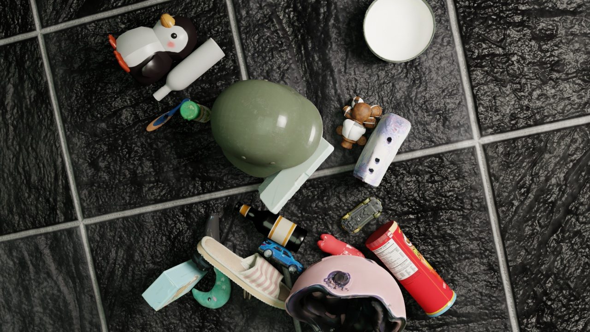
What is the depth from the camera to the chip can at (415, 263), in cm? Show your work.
Opposite edges: (377, 229), (447, 309)
Real span parallel to the image plane ≈ 24.2 cm
Apparent span = √((447 − 377)² + (309 − 229)²) = 106 px
Focal length ≈ 420 px
Distance from the camera = focal length × real span ÷ apparent span = 420 × 24.2 ÷ 106 = 95.9 cm
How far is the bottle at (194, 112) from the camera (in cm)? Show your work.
Opposite edges: (179, 109), (210, 113)
Real span parallel to the image plane ≈ 7.3 cm
Apparent span = √((210 − 179)² + (113 − 109)²) = 31 px
Distance from the camera = focal length × real span ÷ apparent span = 420 × 7.3 ÷ 31 = 98.9 cm
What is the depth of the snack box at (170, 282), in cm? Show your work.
Opposite edges: (150, 306), (206, 271)
Real span parallel to the image plane ≈ 15.2 cm
Apparent span = √((206 − 150)² + (306 − 271)²) = 66 px
Distance from the camera = focal length × real span ÷ apparent span = 420 × 15.2 ÷ 66 = 96.7 cm
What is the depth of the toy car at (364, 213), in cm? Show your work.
Opposite edges: (343, 228), (380, 201)
Real span parallel to the image plane ≈ 10.7 cm
Apparent span = √((380 − 343)² + (228 − 201)²) = 46 px
Distance from the camera = focal length × real span ÷ apparent span = 420 × 10.7 ÷ 46 = 97.7 cm
